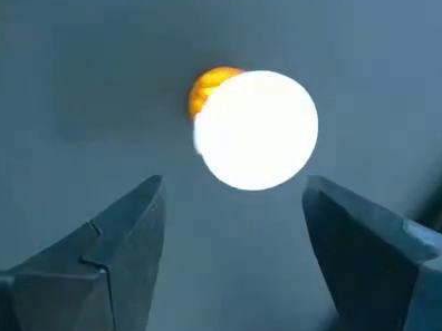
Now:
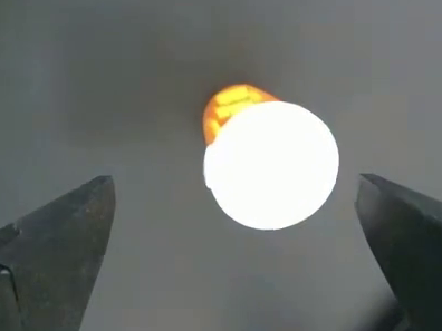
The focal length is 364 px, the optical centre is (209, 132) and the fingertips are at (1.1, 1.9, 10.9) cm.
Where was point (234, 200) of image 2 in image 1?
[225, 163]
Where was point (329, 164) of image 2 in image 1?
[308, 128]
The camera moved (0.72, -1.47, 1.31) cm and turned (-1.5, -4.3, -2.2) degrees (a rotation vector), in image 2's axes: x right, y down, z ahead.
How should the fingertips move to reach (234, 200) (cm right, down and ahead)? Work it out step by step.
Match in image 1: (225, 163)
Lens distortion: small
Corrected for the turn = (225, 163) rotated by (1.5, 4.3, 2.2) degrees = (251, 155)
Shift in y = 155 - 200 = -45 px
Pixels from centre = 155 - 132 = 23 px
Depth = (focal length * move down - pixels from centre * move ahead) / shift = (364 * (-1.47) - 23 * 1.31) / (-45) = (-535.08 - 30.13) / (-45) = -565.21 / (-45) = 12.6 cm
Right of the camera = (x - centre x) * depth / focal length = (234 - 209) * 12.6 / 364 = 0.9 cm
Down from the camera = (y - centre y) * depth / focal length = (200 - 132) * 12.6 / 364 = 2.4 cm
Offset = (right, down, depth) - fingertips = (0.9, 2.4, 12.6) - (1.1, 1.9, 10.9) = (-0.2, 0.5, 1.7) cm
Between the fingers? maybe
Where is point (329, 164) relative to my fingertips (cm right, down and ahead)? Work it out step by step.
Match in image 1: (308, 128)
Lens distortion: small
Corrected for the turn = (308, 128) rotated by (1.5, 4.3, 2.2) degrees = (338, 123)
Shift in y = 123 - 164 = -41 px
Pixels from centre = 123 - 132 = -9 px
Depth = (focal length * move down - pixels from centre * move ahead) / shift = (364 * (-1.47) - (-9) * 1.31) / (-41) = (-535.08 - (-11.79)) / (-41) = -523.29 / (-41) = 12.8 cm
Right of the camera = (x - centre x) * depth / focal length = (329 - 209) * 12.8 / 364 = 4.2 cm
Down from the camera = (y - centre y) * depth / focal length = (164 - 132) * 12.8 / 364 = 1.1 cm
Offset = (right, down, depth) - fingertips = (4.2, 1.1, 12.8) - (1.1, 1.9, 10.9) = (3.1, -0.8, 1.9) cm
Between the fingers? no
